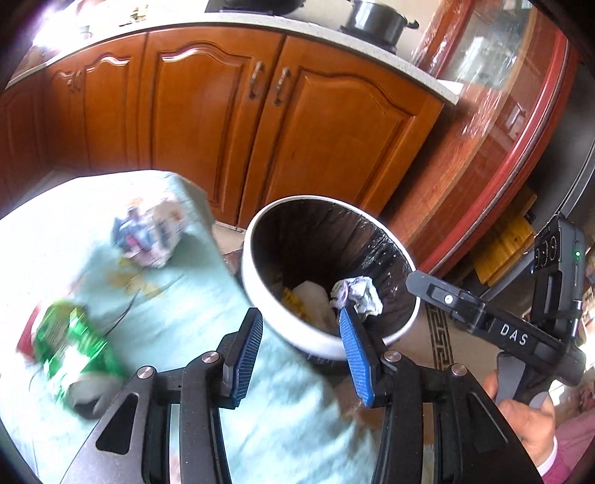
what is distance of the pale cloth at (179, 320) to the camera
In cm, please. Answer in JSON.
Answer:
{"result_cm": 15.6}
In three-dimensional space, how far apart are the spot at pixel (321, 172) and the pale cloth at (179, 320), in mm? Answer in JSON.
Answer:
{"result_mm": 567}
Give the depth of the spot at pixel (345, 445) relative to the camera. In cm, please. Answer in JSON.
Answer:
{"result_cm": 12.8}
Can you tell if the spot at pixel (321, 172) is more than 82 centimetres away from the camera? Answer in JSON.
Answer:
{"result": false}
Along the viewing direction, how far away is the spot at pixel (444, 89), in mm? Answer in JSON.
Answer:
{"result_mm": 394}
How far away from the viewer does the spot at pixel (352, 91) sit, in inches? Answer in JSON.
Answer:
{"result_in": 18.4}
